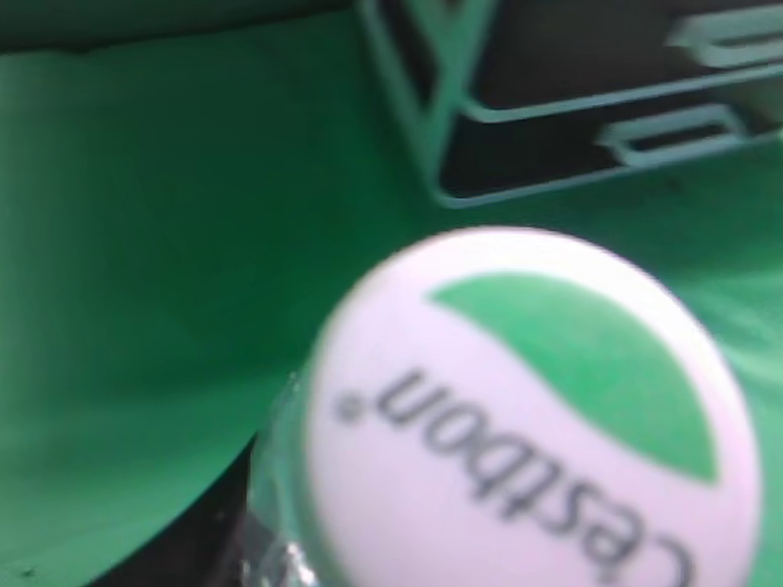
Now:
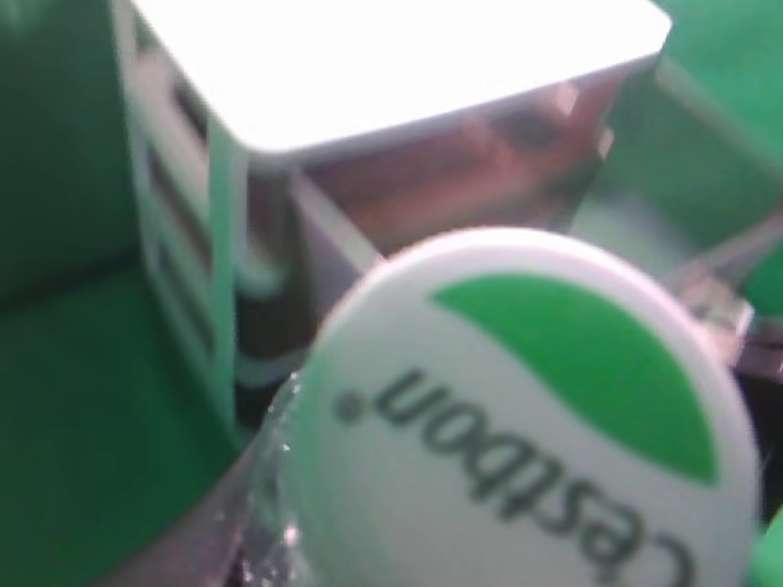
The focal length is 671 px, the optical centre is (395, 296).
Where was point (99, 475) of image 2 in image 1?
[293, 215]
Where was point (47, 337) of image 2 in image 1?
[250, 71]
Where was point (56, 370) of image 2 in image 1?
[258, 105]
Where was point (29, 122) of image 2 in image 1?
out of view
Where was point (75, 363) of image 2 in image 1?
[277, 102]
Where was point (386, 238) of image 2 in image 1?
out of view
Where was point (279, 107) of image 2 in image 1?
out of view
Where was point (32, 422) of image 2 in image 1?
[232, 151]
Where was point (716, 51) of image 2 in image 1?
out of view
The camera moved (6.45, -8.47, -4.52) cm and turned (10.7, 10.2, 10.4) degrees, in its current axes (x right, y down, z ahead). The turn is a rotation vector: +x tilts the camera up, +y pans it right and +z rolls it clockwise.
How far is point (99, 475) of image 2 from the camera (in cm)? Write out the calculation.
In image 1: (293, 215)
Lens distortion: small
Without the rotation = (293, 215) rotated by (-10.7, -10.2, -10.4) degrees = (165, 371)
Parallax in y = 371 - 475 = -104 px
Pixels from centre = 371 - 296 = 75 px
Depth = (focal length × move down - pixels from centre × move ahead) / parallax = (671 × (-8.47) - 75 × (-4.52)) / (-104) = (-5683.37 - (-339)) / (-104) = -5344.37 / (-104) = 51.4 cm
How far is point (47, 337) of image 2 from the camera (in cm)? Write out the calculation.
In image 1: (250, 71)
Lens distortion: small
Without the rotation = (250, 71) rotated by (-10.7, -10.2, -10.4) degrees = (99, 235)
Parallax in y = 235 - 337 = -102 px
Pixels from centre = 235 - 296 = -61 px
Depth = (focal length × move down - pixels from centre × move ahead) / parallax = (671 × (-8.47) - (-61) × (-4.52)) / (-102) = (-5683.37 - 275.72) / (-102) = -5959.09 / (-102) = 58.4 cm
